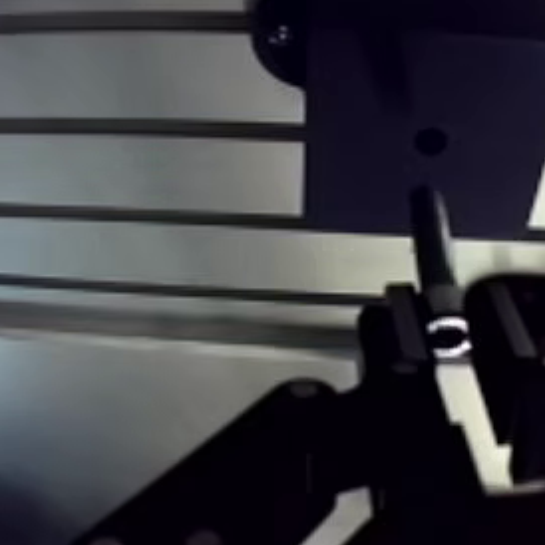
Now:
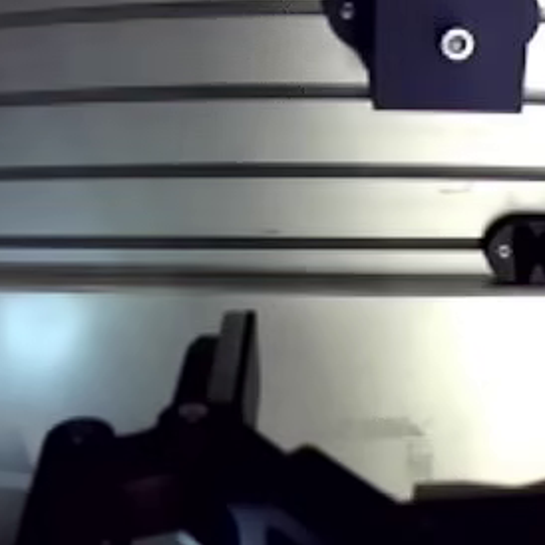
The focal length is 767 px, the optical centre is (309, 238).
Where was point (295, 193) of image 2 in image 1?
[224, 243]
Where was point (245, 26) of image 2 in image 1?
[141, 48]
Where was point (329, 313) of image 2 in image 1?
[266, 367]
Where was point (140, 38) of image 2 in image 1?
[0, 61]
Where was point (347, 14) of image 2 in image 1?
[279, 38]
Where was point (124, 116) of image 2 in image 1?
out of view
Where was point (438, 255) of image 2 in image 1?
hidden
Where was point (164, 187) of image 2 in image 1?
[55, 229]
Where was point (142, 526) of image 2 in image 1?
on the gripper
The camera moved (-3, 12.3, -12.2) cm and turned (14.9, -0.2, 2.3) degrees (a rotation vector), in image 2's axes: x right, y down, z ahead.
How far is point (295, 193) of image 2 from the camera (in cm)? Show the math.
Same point in image 1: (224, 243)
Lens distortion: small
With the camera's turn undone = (224, 243) rotated by (-14.9, 0.2, -2.3) degrees = (228, 451)
Disparity in y = 451 - 193 = 258 px
Pixels from centre = 451 - 238 = 213 px
Depth = (focal length × move down - pixels from centre × move ahead) / disparity = (767 × 12.3 - 213 × (-12.2)) / 258 = (9434.1 - (-2598.6)) / 258 = 12032.7 / 258 = 46.6 cm
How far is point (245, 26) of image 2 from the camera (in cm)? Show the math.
Same point in image 1: (141, 48)
Lens distortion: too large to triangulate
Depth ≈ 41.6 cm
